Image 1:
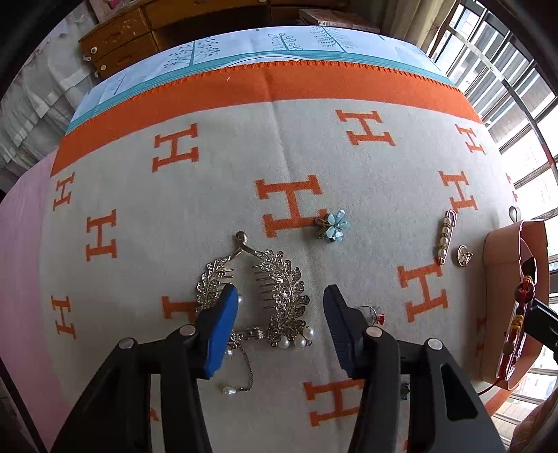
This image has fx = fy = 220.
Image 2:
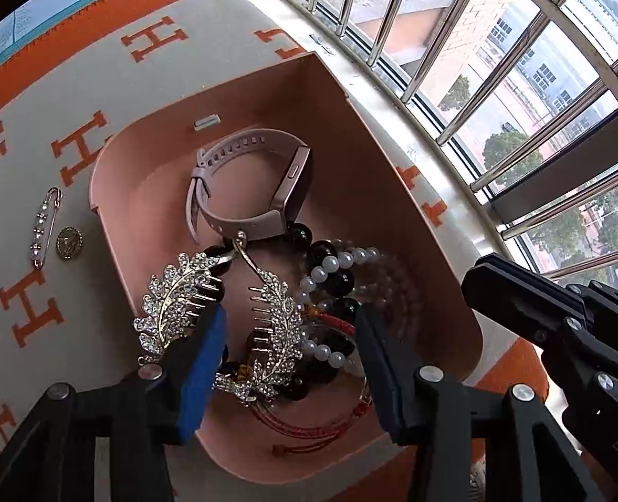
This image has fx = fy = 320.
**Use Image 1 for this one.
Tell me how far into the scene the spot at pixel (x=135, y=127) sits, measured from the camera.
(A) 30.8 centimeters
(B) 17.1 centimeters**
B

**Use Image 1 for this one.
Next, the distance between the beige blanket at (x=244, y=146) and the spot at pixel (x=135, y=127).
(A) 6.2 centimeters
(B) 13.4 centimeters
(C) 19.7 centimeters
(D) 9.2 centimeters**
B

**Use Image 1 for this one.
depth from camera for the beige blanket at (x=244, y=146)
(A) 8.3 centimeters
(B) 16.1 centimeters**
B

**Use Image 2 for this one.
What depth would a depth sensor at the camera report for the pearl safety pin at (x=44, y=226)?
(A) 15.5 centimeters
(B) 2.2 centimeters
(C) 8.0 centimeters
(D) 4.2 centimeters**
A

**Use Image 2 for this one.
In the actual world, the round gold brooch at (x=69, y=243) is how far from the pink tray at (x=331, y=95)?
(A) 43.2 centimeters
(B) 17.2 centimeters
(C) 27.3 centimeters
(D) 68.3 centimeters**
B

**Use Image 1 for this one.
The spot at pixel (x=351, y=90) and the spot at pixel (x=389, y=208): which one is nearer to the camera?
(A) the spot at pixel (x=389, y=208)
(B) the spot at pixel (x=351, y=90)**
A

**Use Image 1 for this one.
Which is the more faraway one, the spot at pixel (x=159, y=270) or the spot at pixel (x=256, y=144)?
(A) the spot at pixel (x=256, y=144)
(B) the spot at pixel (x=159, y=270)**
A

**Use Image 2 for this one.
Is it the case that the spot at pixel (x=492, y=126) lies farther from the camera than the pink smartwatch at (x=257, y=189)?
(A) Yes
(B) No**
A

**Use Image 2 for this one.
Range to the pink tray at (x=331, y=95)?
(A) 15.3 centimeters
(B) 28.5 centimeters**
A

